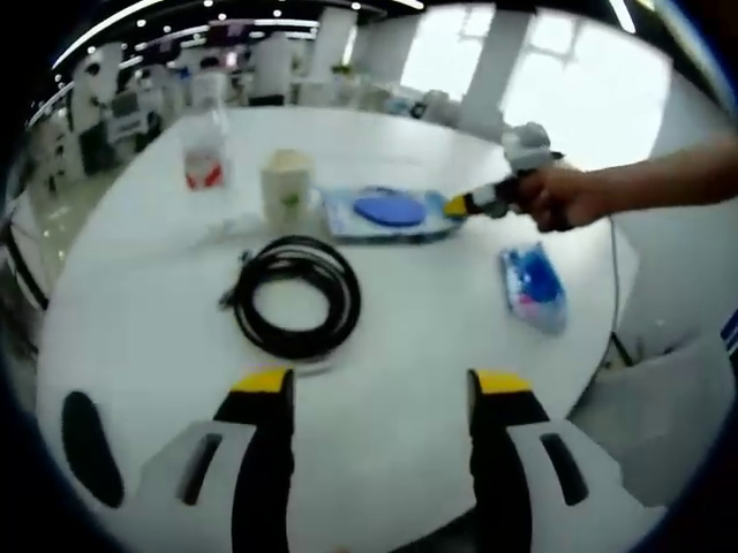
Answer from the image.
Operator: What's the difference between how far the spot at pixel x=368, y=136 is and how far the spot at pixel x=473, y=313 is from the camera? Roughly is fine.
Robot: about 0.38 m
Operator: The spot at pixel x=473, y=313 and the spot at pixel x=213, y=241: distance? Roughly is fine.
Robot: about 0.29 m
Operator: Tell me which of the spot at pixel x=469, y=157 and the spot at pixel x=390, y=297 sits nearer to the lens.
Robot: the spot at pixel x=390, y=297
